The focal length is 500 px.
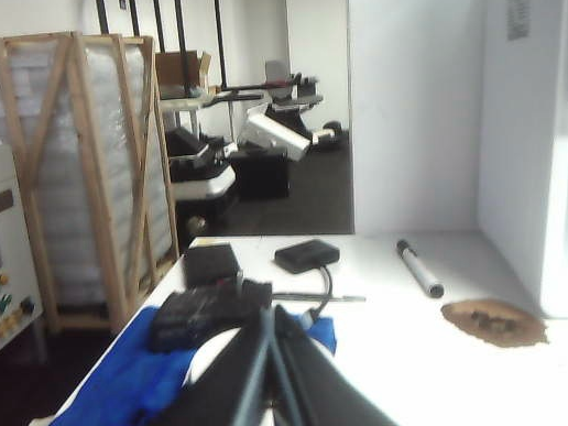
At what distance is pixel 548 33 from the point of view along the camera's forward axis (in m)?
0.463

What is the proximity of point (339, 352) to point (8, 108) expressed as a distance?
1774mm

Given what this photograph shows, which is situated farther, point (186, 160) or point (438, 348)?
point (186, 160)

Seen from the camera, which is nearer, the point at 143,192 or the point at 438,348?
the point at 438,348

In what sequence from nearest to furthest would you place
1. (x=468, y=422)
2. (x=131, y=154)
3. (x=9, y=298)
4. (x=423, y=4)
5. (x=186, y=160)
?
(x=468, y=422), (x=423, y=4), (x=9, y=298), (x=131, y=154), (x=186, y=160)

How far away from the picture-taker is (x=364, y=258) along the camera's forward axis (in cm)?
67.1

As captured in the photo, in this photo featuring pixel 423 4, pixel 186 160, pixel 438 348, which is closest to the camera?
pixel 438 348

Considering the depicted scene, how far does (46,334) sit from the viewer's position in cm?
200.0

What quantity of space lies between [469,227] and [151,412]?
1.761 ft

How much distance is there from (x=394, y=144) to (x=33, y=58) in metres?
1.533

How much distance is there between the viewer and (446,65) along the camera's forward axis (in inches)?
26.43

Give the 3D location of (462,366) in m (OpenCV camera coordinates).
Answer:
(0.155, 0.133, 0.446)

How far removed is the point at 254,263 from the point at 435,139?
12.01 inches

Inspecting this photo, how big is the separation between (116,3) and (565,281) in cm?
344.2

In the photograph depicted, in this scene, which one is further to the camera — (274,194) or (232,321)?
(274,194)

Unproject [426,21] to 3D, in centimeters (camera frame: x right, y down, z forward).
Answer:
(18.6, -25.0, 65.5)

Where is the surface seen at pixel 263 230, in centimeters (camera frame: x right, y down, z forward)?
(-12.0, 10.4, 293.8)

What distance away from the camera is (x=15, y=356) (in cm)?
185.0

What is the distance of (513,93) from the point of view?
1.860 feet

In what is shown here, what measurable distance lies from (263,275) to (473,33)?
0.417 metres

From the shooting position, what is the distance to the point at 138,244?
214.9cm

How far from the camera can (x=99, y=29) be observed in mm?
3125

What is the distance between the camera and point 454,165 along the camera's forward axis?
2.341 ft
